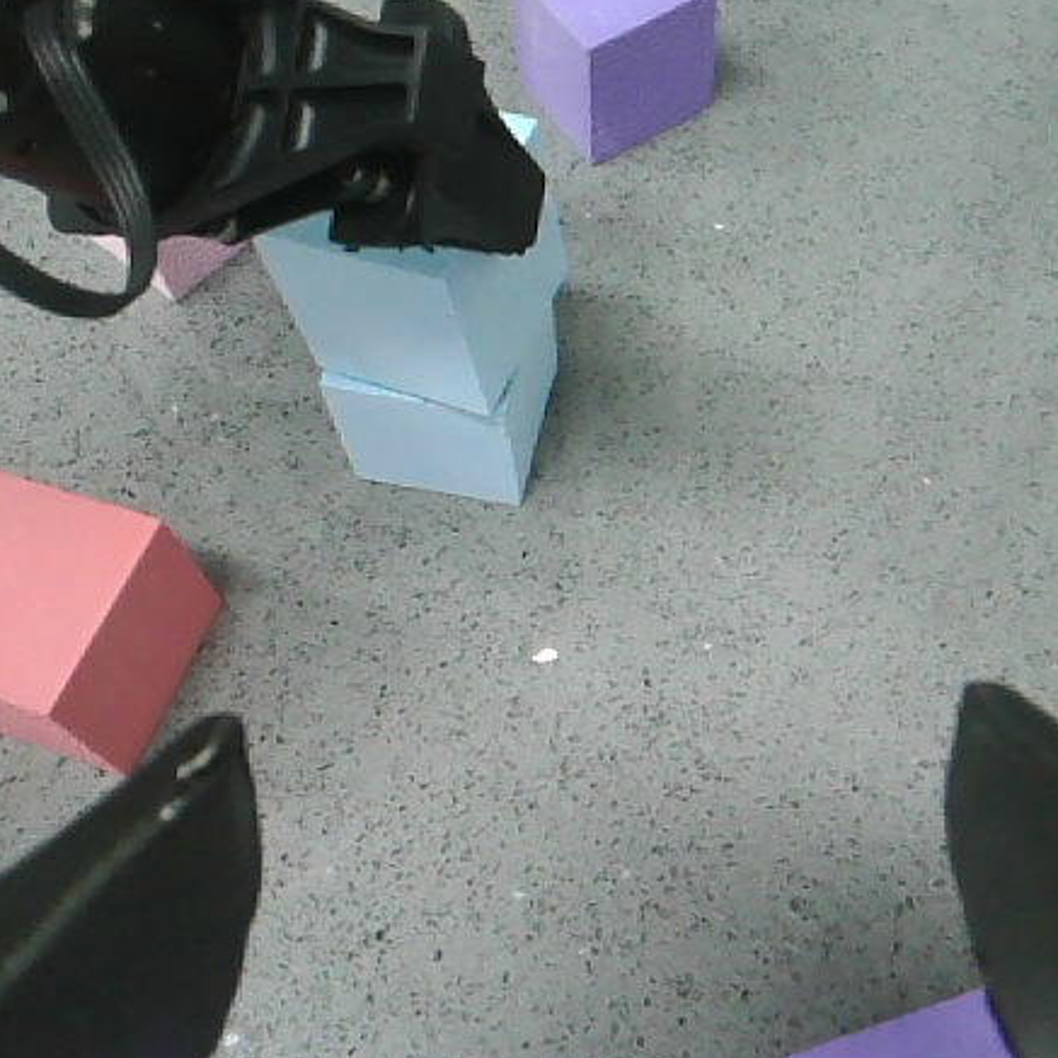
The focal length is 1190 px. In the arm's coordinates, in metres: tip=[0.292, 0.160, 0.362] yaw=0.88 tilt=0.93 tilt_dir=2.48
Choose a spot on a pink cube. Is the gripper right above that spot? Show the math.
Pink cube: pixel (52, 613)
Where the gripper would land: below the picture
Gap right in the picture ~ -0.161 m
Gap up in the picture ~ 0.110 m
Picture right, in the arm's axes = (cos(yaw), sin(yaw)) = (cos(0.88), sin(0.88)) = (0.637, 0.771)
Picture up, in the arm's axes = (-sin(yaw), cos(yaw)) = (-0.771, 0.637)
Move = gap right * picture right + gap up * picture up = -0.161 * (0.637, 0.771) + 0.110 * (-0.771, 0.637) = (-0.187, -0.054) m
Target = tip + move = (0.292, 0.160) + (-0.187, -0.054) = (0.105, 0.106) m
Distance to move = sqrt((-0.187)**2 + (-0.054)**2) = 0.195 m
Lined up (within 0.02 m)? 0.195 >= 0.02, so no
